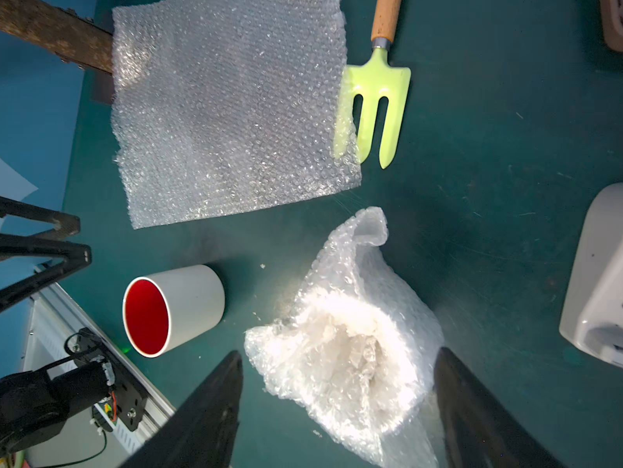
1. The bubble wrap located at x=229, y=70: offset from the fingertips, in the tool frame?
left by 13.7 cm, up by 10.4 cm, forward by 32.9 cm
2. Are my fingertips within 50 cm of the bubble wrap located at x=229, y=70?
yes
